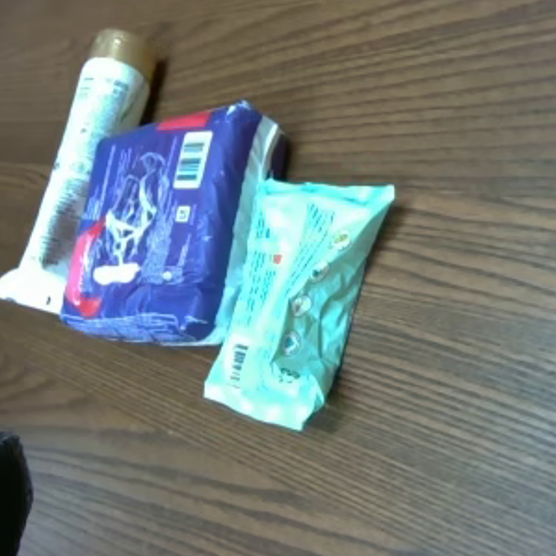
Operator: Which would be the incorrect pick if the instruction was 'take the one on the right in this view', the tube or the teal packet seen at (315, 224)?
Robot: The tube
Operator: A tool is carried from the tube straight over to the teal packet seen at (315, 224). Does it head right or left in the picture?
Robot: Right
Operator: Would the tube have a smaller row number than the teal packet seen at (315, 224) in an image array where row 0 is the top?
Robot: Yes
